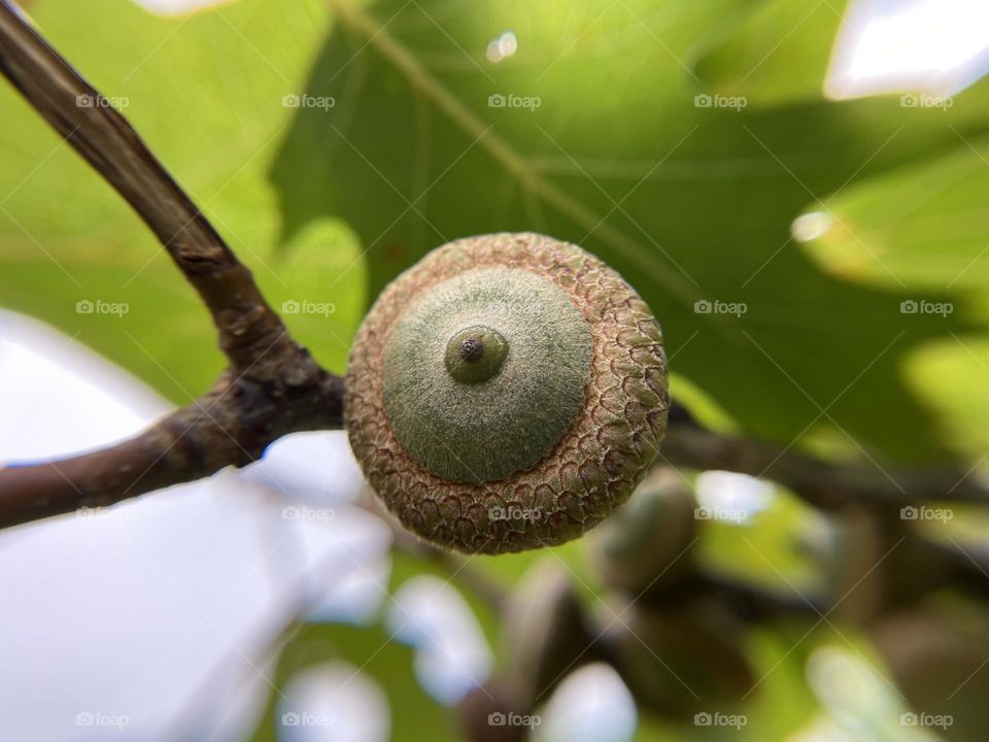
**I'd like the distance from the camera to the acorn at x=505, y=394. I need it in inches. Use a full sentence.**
The range from the camera to the acorn at x=505, y=394 is 2.6 inches.

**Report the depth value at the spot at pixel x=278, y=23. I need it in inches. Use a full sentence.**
The camera is separated from the spot at pixel x=278, y=23 by 3.2 inches.

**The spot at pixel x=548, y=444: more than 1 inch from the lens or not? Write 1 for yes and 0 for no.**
1

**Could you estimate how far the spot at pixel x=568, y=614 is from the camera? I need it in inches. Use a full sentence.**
The spot at pixel x=568, y=614 lies at roughly 3.6 inches from the camera.

